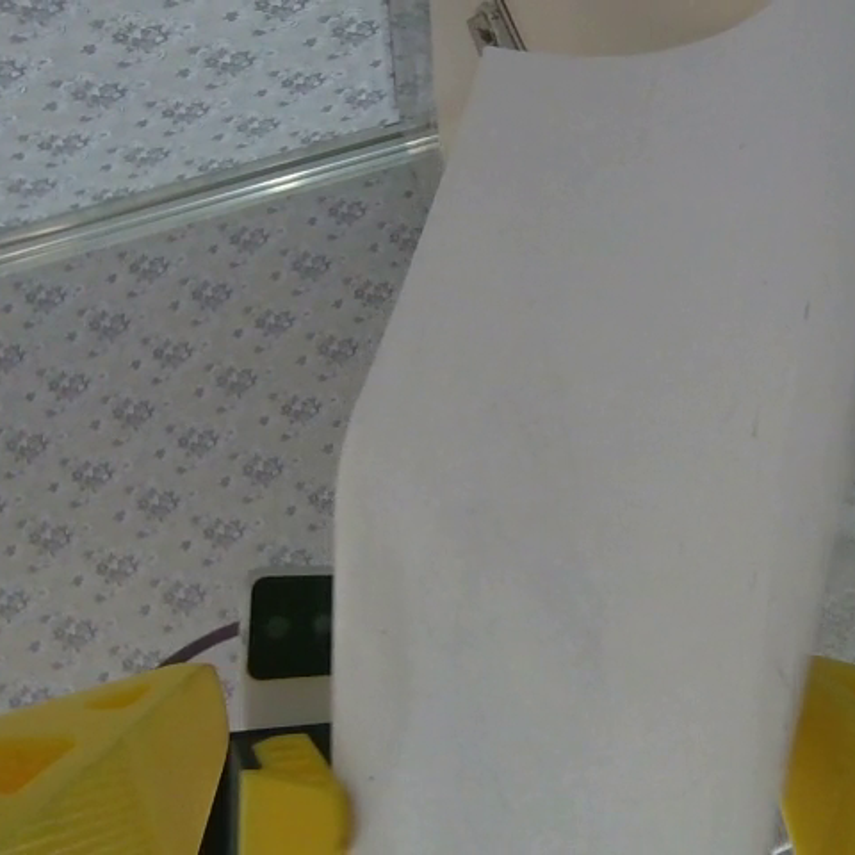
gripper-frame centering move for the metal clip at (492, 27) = 0.4 cm right, then 10.7 cm up.
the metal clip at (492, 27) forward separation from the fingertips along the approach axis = 34.2 cm.
